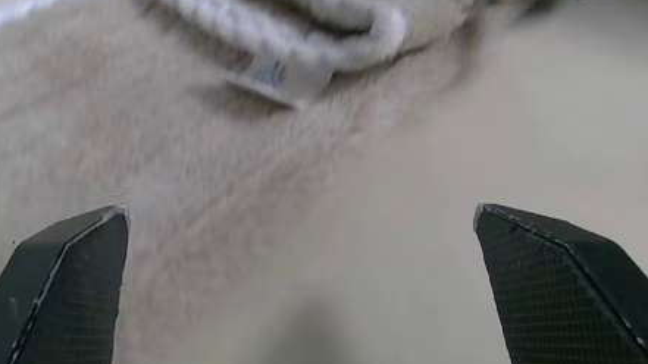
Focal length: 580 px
The longest side of the white tag is approximately 2.5 centimetres.
